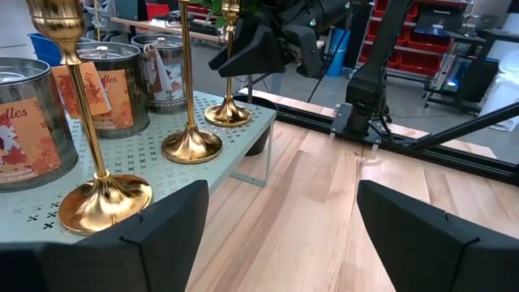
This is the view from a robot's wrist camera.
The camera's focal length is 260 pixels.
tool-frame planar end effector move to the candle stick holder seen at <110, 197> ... 126 millimeters left / 48 millimeters down
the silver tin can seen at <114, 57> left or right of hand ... Left
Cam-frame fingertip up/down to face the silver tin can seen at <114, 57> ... Up
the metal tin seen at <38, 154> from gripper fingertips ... 221 millimeters
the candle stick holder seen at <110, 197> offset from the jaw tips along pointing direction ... 78 millimeters
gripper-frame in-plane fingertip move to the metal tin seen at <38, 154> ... 195 millimeters left / 23 millimeters down
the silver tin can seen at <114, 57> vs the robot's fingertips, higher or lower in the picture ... Higher
